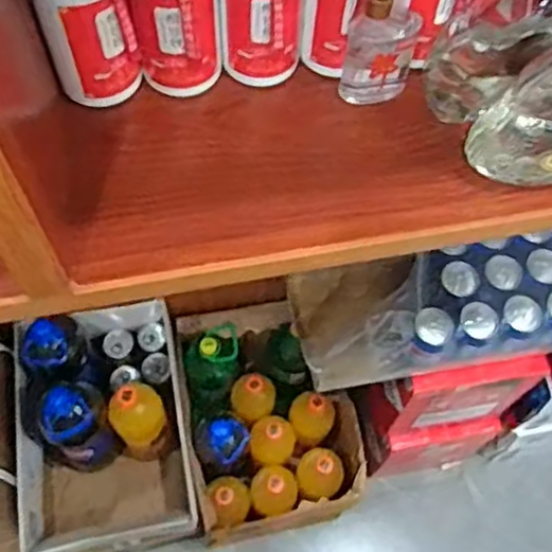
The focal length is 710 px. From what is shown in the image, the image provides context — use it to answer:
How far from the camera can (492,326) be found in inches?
38.99

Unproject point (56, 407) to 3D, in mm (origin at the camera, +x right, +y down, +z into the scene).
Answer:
(-324, 191, 1103)

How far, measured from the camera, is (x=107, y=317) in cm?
129.9

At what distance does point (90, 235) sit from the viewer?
2.020ft

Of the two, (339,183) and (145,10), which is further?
(339,183)

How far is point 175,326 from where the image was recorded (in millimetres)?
1323

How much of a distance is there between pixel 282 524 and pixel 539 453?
576 millimetres

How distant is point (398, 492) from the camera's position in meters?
1.54

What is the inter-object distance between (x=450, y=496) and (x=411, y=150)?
107.2cm

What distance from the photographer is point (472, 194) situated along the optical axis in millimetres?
631

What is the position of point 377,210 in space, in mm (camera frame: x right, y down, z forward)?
(92, -60, 641)

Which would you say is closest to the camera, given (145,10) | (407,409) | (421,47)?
(145,10)

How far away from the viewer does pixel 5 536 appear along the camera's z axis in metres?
1.17

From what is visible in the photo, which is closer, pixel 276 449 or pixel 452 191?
pixel 452 191

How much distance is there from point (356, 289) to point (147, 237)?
519mm

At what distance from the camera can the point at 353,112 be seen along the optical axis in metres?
0.68

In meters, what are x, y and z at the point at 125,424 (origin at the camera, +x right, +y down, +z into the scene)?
(-0.236, 0.230, 1.171)

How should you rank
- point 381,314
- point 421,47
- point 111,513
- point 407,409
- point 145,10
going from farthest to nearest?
1. point 111,513
2. point 407,409
3. point 381,314
4. point 421,47
5. point 145,10

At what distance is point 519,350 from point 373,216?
507 millimetres

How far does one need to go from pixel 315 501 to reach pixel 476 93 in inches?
32.14

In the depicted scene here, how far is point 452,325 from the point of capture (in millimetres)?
978

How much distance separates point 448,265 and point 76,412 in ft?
1.98

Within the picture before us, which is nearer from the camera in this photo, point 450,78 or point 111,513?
point 450,78
